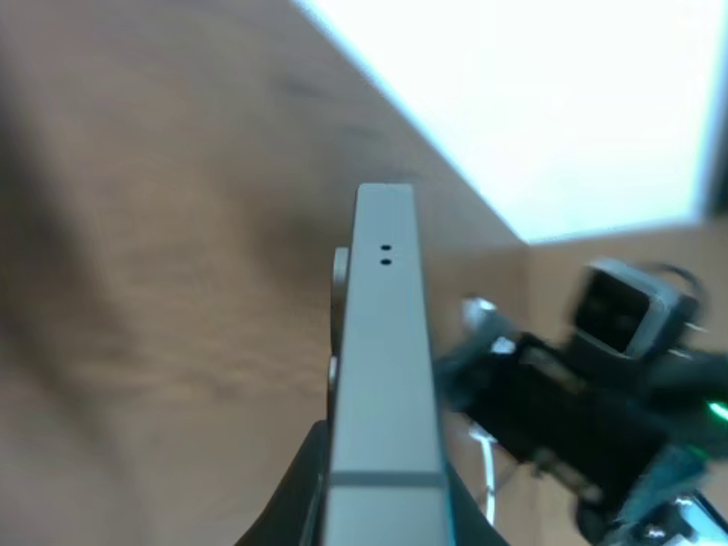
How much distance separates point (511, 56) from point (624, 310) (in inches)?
14.12

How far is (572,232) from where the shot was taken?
104.2cm

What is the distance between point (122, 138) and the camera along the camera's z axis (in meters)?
0.27

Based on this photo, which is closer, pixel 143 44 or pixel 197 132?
pixel 143 44

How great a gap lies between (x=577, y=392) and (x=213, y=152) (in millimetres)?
268

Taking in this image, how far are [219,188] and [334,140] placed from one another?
0.496ft

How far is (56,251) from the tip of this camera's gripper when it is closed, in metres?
0.21

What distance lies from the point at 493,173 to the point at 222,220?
566 millimetres

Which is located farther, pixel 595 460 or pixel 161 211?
pixel 161 211

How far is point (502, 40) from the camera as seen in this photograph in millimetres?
493

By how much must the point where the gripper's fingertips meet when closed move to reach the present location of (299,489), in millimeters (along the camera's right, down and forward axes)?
(-13, -3, -24)

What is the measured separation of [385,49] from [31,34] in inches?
14.23

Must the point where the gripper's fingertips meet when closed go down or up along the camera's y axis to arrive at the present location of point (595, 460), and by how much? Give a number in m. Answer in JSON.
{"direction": "down", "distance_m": 0.069}

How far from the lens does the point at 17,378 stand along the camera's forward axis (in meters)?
0.22

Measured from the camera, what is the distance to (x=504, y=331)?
0.29 meters

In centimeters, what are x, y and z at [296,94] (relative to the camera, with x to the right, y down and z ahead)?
(-5.4, -14.4, 40.2)

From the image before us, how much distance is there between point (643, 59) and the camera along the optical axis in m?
0.51

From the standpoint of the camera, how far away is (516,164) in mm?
752

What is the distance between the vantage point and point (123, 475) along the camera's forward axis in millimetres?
255

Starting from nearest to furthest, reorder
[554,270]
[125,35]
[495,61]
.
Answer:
[125,35], [495,61], [554,270]

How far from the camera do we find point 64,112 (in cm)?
24.2

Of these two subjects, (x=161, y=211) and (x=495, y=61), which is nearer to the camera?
(x=161, y=211)

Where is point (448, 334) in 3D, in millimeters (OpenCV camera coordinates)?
(112, 81, 648)

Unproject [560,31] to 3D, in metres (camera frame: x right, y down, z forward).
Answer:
(0.193, -0.238, 0.473)

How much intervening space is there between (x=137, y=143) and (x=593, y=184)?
2.420ft

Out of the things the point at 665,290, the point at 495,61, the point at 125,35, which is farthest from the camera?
the point at 495,61

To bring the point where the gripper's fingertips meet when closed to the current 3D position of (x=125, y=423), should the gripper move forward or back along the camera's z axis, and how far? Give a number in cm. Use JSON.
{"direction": "forward", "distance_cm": 16.3}
